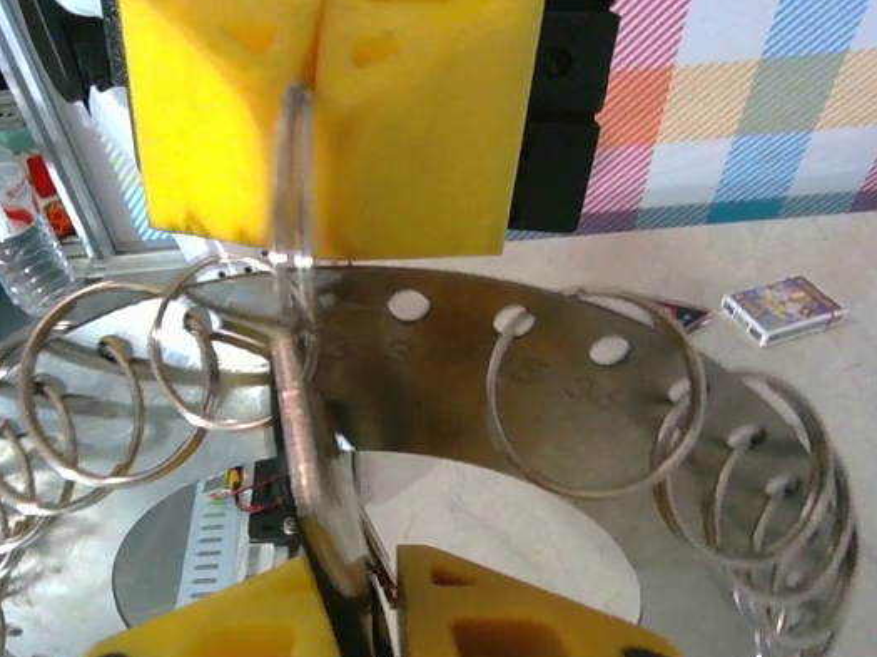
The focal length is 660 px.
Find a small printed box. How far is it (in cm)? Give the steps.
Pixel: (780, 310)
Edge pixels: (736, 322), (828, 297)
Size in the image = √((828 − 736)² + (322 − 297)²) = 95 px
Physical size ≈ 9.1 cm
Distance = focal length × physical size ÷ size in the image = 660 × 9.1 ÷ 95 = 63.2 cm
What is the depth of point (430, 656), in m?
0.063
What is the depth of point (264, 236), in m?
0.066
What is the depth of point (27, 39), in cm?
61.4
